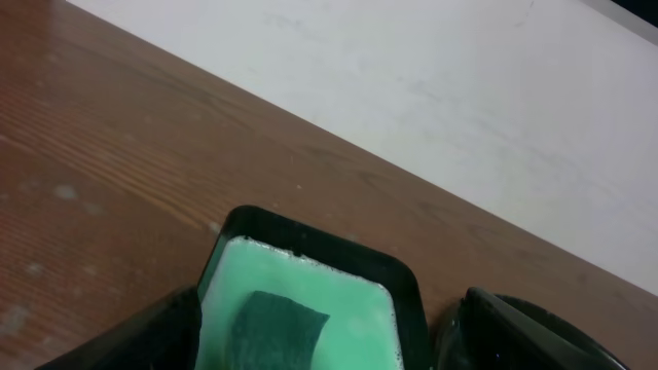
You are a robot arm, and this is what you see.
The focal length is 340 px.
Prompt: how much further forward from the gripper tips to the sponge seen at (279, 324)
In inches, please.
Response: 3.9 inches or so.

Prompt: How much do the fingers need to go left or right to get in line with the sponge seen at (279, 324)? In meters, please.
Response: Close to 0.036 meters left.

